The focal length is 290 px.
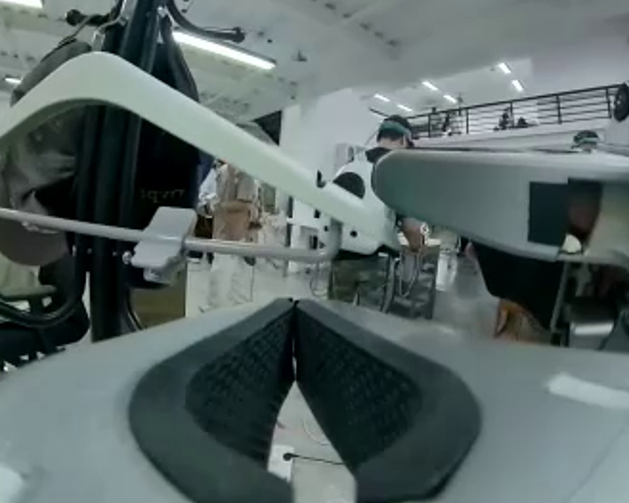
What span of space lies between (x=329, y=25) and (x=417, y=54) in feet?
4.179

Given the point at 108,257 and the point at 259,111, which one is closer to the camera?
the point at 108,257

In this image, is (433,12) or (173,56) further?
(433,12)

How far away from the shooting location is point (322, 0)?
1970 mm

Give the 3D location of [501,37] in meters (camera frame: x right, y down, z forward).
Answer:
(2.006, -2.003, 2.132)

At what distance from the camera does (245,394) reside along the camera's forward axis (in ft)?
0.295

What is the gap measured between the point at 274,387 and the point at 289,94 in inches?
171.24

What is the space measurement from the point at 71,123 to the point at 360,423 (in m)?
0.324

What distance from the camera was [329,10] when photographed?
206.9cm

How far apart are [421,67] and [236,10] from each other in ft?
7.481

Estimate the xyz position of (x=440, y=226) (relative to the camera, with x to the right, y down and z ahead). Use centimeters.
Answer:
(4.4, -0.7, 10.0)

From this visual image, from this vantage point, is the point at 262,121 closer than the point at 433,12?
No

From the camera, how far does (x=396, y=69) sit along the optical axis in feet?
9.932

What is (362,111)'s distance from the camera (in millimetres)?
4334

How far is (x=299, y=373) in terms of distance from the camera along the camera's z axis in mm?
120

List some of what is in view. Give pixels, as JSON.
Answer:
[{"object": "small clip", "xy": [159, 236]}, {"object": "thin crossbar", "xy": [96, 228]}]

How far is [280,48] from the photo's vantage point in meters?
2.830

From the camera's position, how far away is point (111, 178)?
0.223 meters
